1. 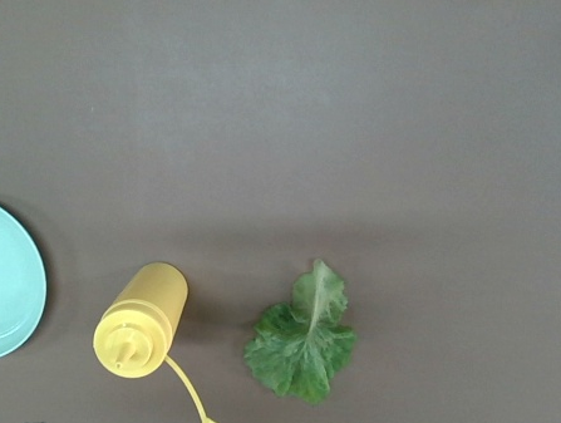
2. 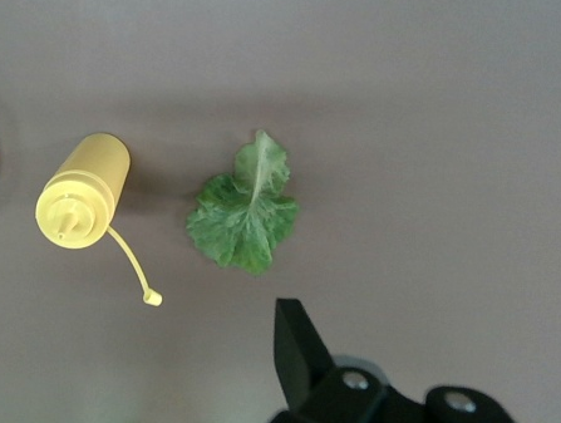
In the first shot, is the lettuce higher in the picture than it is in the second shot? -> no
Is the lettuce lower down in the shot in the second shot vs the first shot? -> no
